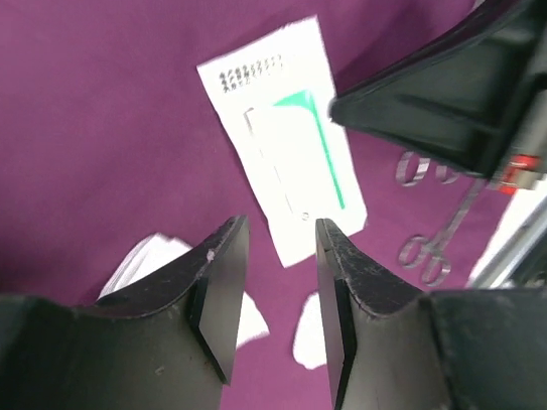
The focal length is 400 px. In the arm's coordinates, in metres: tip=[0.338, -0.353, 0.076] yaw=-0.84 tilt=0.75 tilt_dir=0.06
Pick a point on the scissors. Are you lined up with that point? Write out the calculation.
Scissors: at (437, 269)
Where the gripper would land, going straight down: (221, 177)
Offset right in the image ≈ 0.180 m
Offset up in the image ≈ -0.111 m
Image right, in the arm's axes = (cos(yaw), sin(yaw)) = (cos(-0.84), sin(-0.84)) = (0.667, -0.745)
Image up, in the arm's axes = (-sin(yaw), cos(yaw)) = (0.745, 0.667)
Move = offset right * image right + offset up * image up = 0.180 * (0.667, -0.745) + (-0.111) * (0.745, 0.667) = (0.037, -0.208) m
Target = tip + move = (0.338, -0.353) + (0.037, -0.208) = (0.375, -0.561) m
Distance to move = sqrt(0.037^2 + (-0.208)^2) = 0.211 m
Lined up (within 0.02 m)? 0.211 >= 0.02, so no
